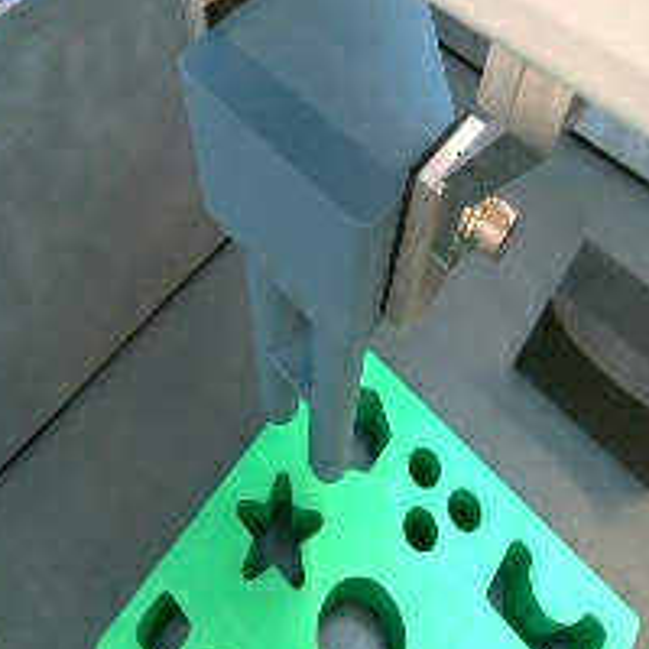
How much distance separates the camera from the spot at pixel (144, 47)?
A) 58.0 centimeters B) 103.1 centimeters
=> A
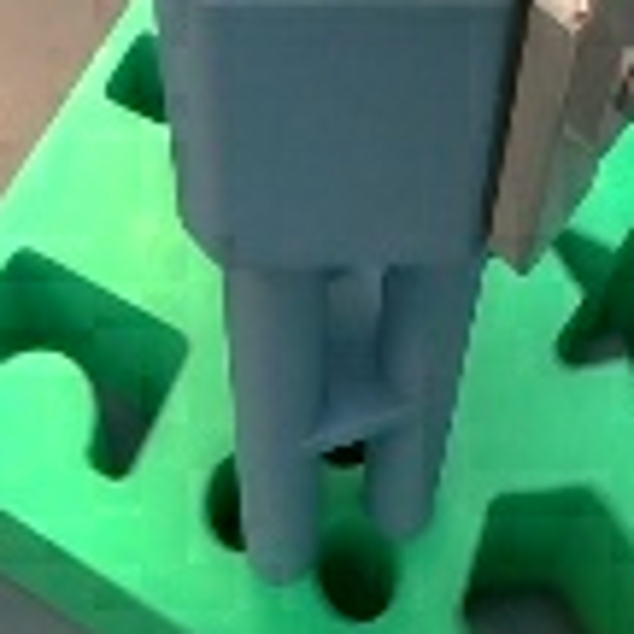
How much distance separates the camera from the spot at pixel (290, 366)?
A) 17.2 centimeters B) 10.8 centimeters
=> A
